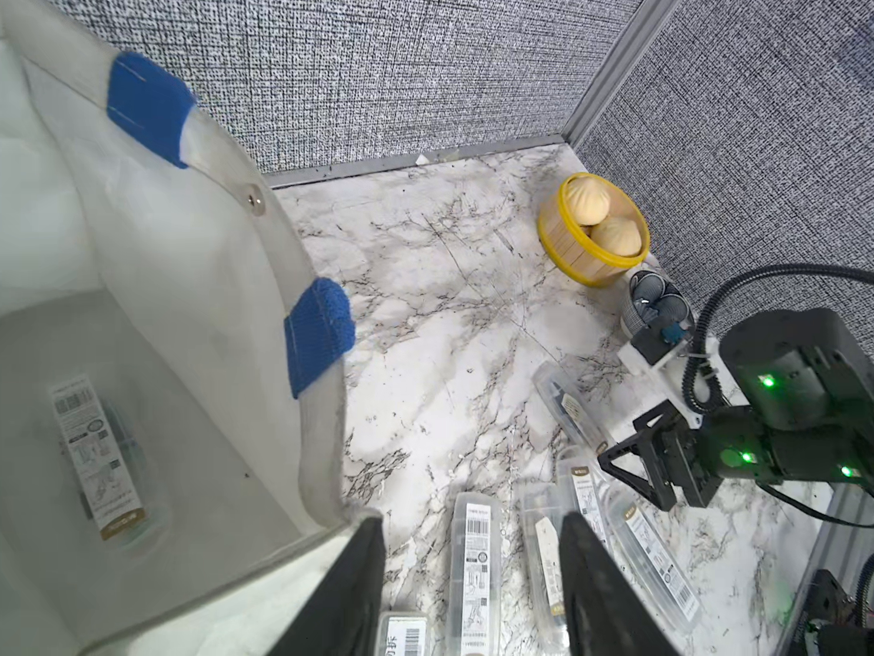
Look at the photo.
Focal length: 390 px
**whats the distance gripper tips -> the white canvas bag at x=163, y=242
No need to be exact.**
I estimate 25 cm.

